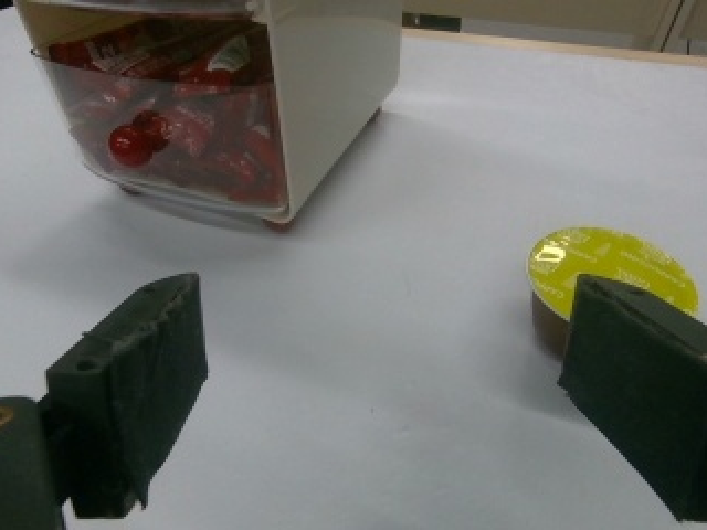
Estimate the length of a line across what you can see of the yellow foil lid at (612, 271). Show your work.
Physical size ≈ 5.3 cm
Edge pixels: (529, 275), (683, 269)
Apparent size = √((683 - 529)² + (275 - 269)²) = 154 px
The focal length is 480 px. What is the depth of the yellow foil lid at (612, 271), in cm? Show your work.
Distance = focal length · physical size / apparent size = 480 · 5.3 / 154 = 16.5 cm
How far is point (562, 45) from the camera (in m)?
0.478
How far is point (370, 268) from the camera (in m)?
0.220
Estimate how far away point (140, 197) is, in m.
0.267
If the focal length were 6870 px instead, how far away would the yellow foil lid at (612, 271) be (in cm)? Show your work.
Distance = focal length · physical size / apparent size = 6870 · 5.3 / 154 = 236.4 cm
